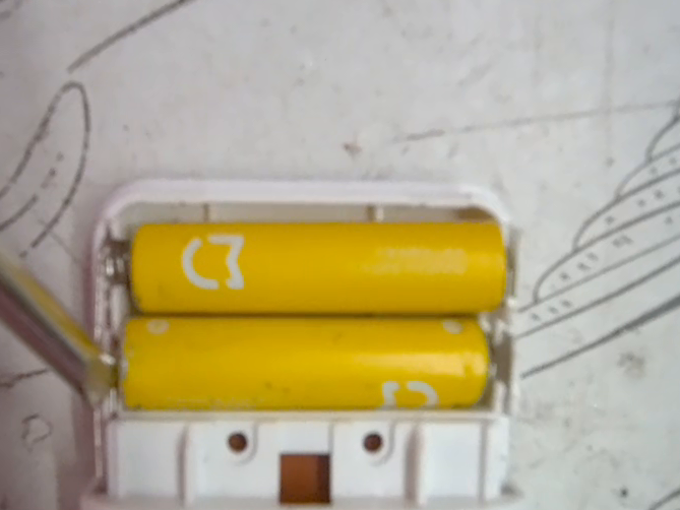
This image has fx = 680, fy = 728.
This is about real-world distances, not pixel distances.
measured distance the spot at (165, 369) to the spot at (369, 508): 0.028 m.
sensor-to-spot at (274, 482) distance: 0.078 m.
the spot at (132, 58) z-depth: 0.090 m.
viewer distance to the spot at (373, 404): 0.080 m.
the spot at (369, 508) depth value: 0.077 m.
